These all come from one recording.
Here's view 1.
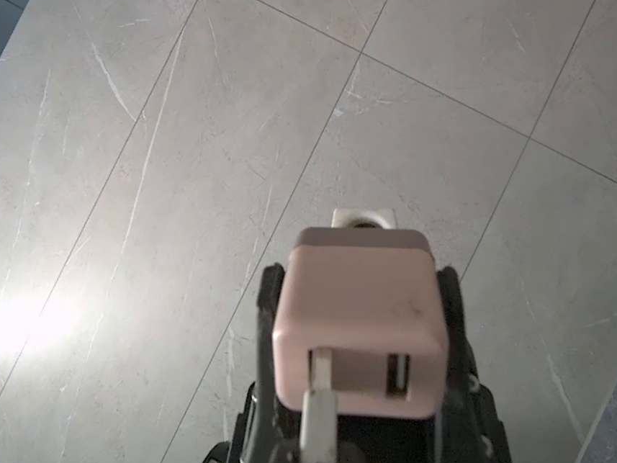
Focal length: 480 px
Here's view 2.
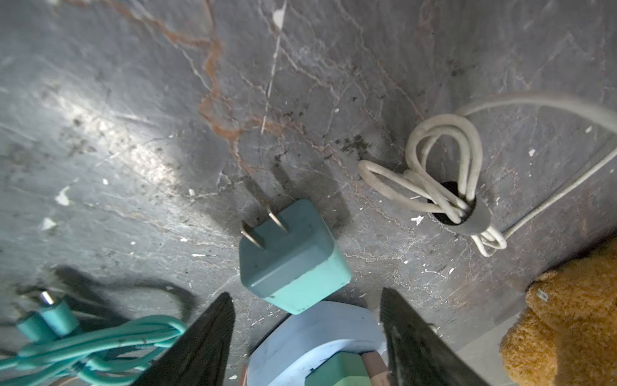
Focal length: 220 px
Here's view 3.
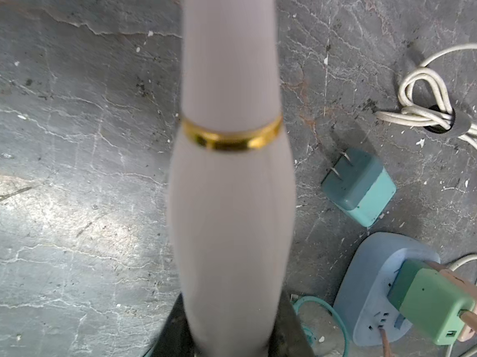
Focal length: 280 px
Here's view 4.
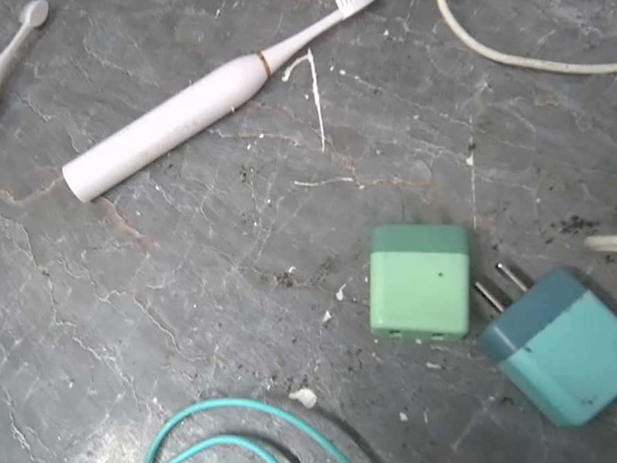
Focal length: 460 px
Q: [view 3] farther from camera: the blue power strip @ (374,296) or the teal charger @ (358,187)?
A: blue power strip
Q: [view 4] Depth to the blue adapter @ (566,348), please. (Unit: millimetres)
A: 176
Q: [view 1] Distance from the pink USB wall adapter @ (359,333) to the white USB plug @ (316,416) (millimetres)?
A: 22
